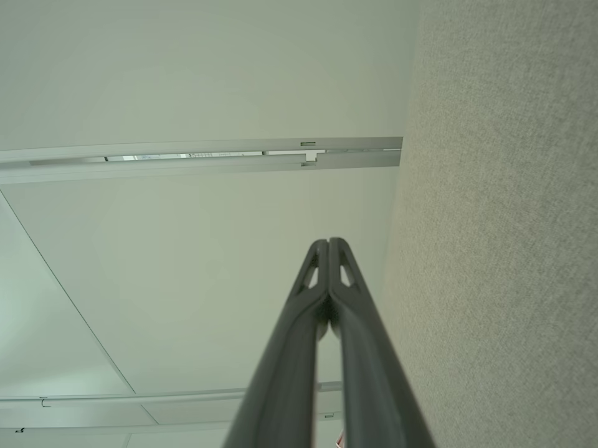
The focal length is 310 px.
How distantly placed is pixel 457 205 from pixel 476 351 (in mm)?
113

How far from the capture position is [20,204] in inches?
30.80

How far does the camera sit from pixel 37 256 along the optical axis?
866mm

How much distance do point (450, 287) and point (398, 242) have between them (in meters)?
0.163

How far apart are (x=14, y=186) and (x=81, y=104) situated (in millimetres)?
294

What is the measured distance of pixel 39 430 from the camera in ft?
4.487

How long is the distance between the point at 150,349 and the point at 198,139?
2.578 feet

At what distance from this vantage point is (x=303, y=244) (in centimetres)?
85.9

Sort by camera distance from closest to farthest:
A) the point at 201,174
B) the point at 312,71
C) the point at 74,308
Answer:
the point at 312,71 → the point at 201,174 → the point at 74,308

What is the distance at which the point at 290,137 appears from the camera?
0.709 metres

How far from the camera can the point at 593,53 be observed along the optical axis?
12.1cm

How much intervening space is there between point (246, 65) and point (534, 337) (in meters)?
0.652

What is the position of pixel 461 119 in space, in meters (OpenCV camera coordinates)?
(0.131, -0.085, 0.237)

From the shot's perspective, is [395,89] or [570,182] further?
[395,89]

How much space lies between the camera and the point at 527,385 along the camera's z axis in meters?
0.168

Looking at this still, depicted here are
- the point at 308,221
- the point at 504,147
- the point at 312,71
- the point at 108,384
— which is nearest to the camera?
the point at 504,147

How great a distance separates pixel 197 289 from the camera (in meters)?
0.935

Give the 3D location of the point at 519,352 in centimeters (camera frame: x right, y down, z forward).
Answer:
(13.3, 7.8, 17.4)

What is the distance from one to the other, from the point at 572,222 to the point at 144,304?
1.058m

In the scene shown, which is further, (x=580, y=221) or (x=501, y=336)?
(x=501, y=336)

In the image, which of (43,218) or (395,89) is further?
(43,218)

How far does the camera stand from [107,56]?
0.618m

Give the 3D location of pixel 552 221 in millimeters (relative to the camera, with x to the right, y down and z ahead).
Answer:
(131, -1, 149)
